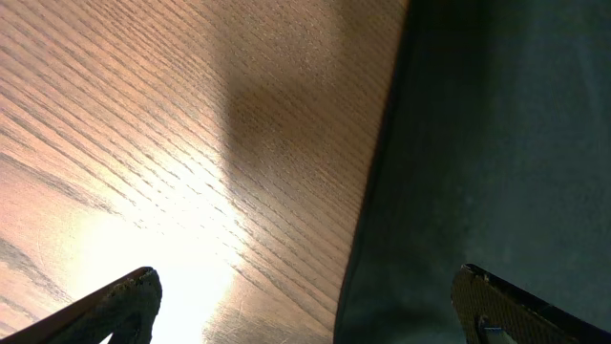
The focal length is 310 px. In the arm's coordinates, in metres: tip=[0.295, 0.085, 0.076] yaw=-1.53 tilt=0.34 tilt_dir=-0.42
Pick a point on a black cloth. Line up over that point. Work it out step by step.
Black cloth: at (489, 192)
Where the gripper would land: (283, 207)
Offset right in the image ≈ 0.132 m
Offset up in the image ≈ 0.006 m
Image right, in the arm's axes = (cos(yaw), sin(yaw)) = (cos(-1.53), sin(-1.53)) = (0.041, -0.999)
Image up, in the arm's axes = (-sin(yaw), cos(yaw)) = (0.999, 0.041)
Move = offset right × image right + offset up × image up = 0.132 × (0.041, -0.999) + 0.006 × (0.999, 0.041) = (0.011, -0.132) m
Target = tip + move = (0.295, 0.085) + (0.011, -0.132) = (0.306, -0.047) m
Distance to move = √(0.011² + (-0.132)²) = 0.132 m
Lined up already (within 0.02 m)? 0.132 ≥ 0.02, so no
